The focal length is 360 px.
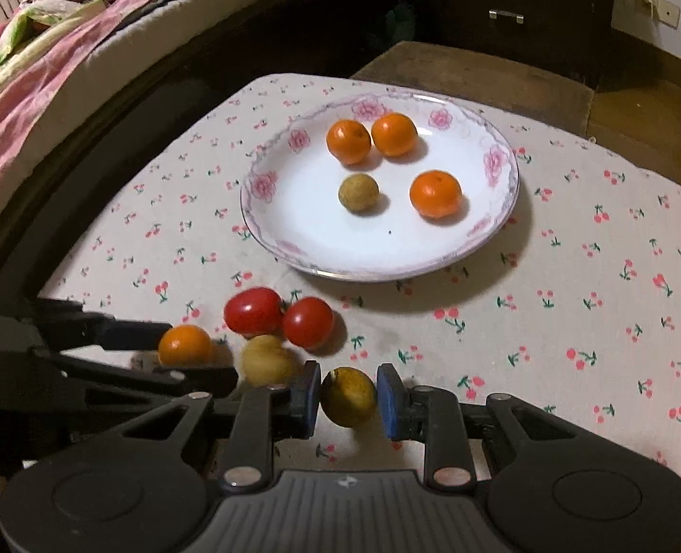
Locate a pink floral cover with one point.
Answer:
(32, 75)

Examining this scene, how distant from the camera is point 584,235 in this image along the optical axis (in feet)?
0.662

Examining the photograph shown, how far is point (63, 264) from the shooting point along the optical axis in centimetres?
29.6

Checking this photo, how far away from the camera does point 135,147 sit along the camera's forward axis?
1.189 feet

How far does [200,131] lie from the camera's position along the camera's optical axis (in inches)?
14.27

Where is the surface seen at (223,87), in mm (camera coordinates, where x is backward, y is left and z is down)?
(-443, 169, -272)

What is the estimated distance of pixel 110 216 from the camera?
1.029 feet

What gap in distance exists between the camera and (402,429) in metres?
0.097

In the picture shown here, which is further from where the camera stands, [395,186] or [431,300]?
[395,186]

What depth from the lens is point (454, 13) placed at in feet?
2.447

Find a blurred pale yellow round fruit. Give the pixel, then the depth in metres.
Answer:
(266, 360), 0.176 metres

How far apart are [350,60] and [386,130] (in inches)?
22.40

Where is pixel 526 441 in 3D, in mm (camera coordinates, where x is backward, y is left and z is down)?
(-62, -39, 35)

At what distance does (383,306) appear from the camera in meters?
0.208

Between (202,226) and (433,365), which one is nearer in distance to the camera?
(433,365)

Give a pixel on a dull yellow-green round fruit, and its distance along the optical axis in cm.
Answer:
(348, 395), 13.2 cm

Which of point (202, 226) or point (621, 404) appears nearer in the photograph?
point (621, 404)

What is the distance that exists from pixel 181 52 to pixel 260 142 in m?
0.217

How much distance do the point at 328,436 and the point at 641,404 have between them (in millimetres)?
180

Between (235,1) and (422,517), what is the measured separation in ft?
1.912
